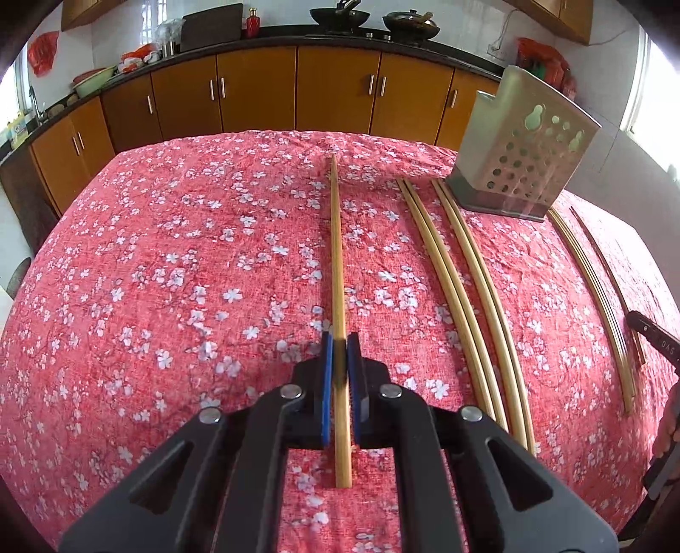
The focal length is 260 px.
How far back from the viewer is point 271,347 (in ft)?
0.407

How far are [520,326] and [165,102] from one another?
153.0 centimetres

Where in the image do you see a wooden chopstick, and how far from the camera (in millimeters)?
(336, 255), 161 millimeters

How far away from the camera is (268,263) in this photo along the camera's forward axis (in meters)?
0.156

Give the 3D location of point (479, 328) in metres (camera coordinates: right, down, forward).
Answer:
(0.085, 0.031, 0.139)

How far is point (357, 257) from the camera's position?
0.542ft

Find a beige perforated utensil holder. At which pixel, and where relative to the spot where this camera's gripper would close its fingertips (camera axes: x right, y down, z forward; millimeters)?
[522,157], offset (159, -139, 36)

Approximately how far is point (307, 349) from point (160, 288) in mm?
101

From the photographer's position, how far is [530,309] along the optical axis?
0.497 feet

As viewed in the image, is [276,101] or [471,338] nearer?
[471,338]

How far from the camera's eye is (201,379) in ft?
0.356

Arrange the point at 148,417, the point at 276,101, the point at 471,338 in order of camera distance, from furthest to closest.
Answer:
the point at 276,101
the point at 471,338
the point at 148,417

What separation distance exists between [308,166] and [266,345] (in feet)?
0.577

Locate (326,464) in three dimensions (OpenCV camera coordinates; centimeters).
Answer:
(-0.6, 8.1, 9.2)

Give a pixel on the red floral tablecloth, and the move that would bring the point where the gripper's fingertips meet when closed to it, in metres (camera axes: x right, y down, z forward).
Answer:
(169, 272), offset (-0.110, -0.038, 0.014)

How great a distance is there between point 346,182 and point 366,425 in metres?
0.200

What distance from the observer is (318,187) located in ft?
0.691

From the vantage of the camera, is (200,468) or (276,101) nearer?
(200,468)

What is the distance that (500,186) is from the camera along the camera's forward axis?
196mm

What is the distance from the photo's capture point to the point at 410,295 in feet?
0.497
